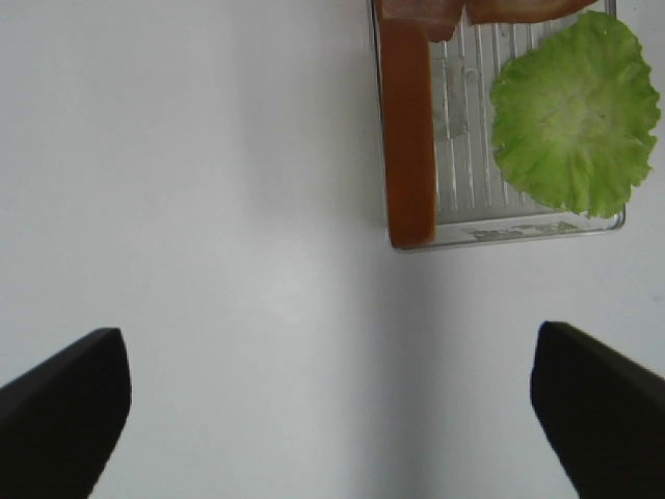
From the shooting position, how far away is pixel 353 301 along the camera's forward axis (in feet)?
1.12

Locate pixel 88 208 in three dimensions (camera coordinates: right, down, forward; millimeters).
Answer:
(-157, -12, 335)

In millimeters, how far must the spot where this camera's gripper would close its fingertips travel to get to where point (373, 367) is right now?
237

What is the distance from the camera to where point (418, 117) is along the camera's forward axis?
209mm

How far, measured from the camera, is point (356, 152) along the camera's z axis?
33.4cm

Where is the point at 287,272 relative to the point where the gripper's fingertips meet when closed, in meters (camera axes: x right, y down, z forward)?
(-0.029, -0.001, 0.220)

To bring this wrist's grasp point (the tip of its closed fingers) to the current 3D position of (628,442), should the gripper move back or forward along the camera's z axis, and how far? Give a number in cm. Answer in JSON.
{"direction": "back", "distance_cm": 3.2}

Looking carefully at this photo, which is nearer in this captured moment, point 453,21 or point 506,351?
point 453,21

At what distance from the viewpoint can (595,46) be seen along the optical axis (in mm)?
292

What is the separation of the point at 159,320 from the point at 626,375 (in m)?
0.30

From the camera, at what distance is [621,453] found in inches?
3.54

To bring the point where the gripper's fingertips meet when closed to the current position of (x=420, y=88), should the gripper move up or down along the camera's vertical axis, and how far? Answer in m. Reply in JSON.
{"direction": "up", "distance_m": 0.088}

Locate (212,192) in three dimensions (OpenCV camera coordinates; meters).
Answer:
(-0.077, -0.022, 0.335)

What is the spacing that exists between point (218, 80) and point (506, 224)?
0.21 metres

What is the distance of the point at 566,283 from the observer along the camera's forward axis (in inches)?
13.53

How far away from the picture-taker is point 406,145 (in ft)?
0.69

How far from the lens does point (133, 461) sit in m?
0.35

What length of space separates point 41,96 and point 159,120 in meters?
0.07

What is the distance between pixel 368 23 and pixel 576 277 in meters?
0.21

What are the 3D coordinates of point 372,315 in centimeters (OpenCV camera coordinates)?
(2.8, 6.0, 34.4)

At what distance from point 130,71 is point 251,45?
79 millimetres

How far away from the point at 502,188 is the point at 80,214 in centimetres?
27.5

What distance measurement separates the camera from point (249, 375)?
34.6cm
